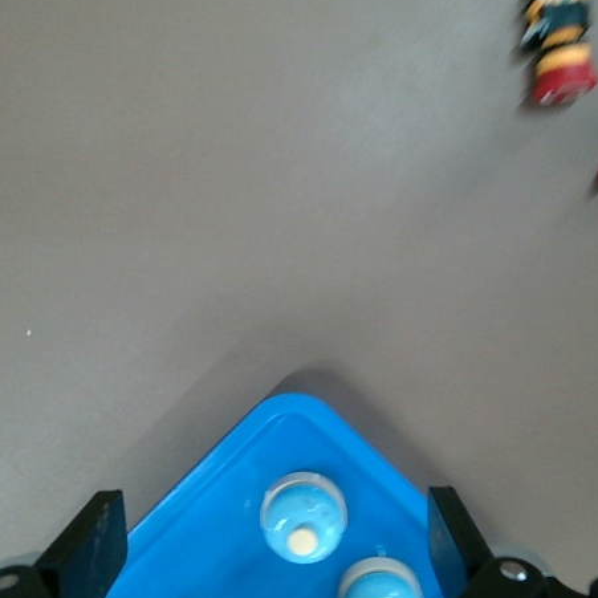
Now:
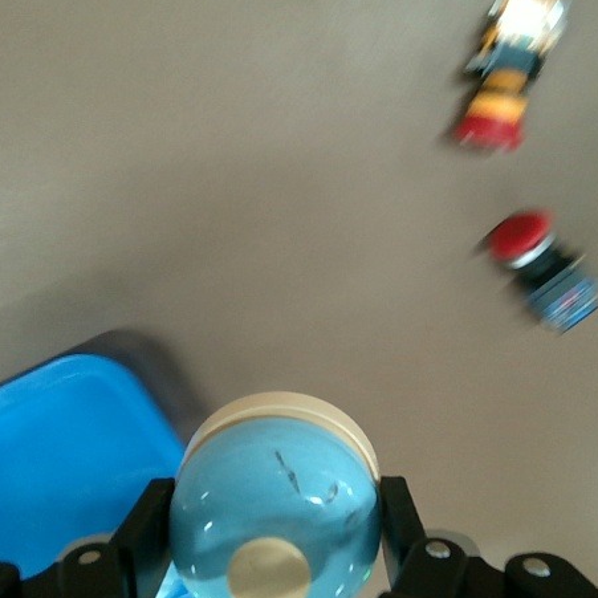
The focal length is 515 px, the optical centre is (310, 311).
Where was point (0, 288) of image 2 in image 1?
[191, 365]
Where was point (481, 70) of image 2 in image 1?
[537, 36]
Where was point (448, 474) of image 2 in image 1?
out of view
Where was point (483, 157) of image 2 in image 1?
[565, 108]
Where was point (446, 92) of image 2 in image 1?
[512, 69]
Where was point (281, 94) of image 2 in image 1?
[375, 123]
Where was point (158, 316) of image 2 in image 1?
[326, 347]
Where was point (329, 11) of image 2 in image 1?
[392, 45]
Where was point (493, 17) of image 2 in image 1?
out of view
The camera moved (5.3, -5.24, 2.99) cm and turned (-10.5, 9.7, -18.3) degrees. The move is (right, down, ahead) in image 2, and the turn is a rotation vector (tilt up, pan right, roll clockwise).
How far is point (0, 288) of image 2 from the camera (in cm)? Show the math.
Match in image 1: (191, 365)
Lens distortion: small
Corrected for the turn = (191, 365) rotated by (10.5, -9.7, 18.3) degrees = (99, 215)
Shift in x = 99 - 0 = 99 px
Pixels from centre = 99 - 310 = -211 px
Depth = (focal length * move right - pixels from centre * move ahead) / shift = (515 * 5.3 - (-211) * 2.99) / 99 = (2729.5 - (-630.89)) / 99 = 3360.39 / 99 = 33.9 cm
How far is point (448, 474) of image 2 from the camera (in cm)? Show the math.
Match in image 1: out of view, so can't triangulate
Depth ~ 40.6 cm
